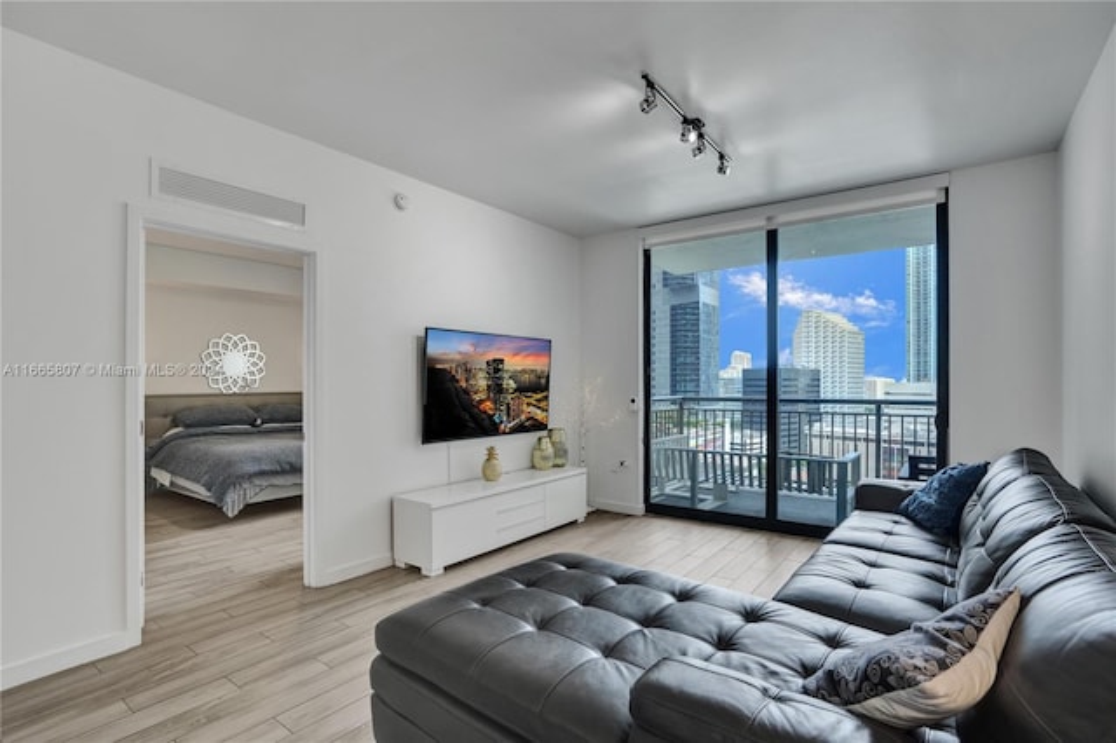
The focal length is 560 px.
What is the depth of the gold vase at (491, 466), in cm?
424.6
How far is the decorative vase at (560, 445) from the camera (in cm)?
497.3
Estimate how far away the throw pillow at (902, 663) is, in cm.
102.1
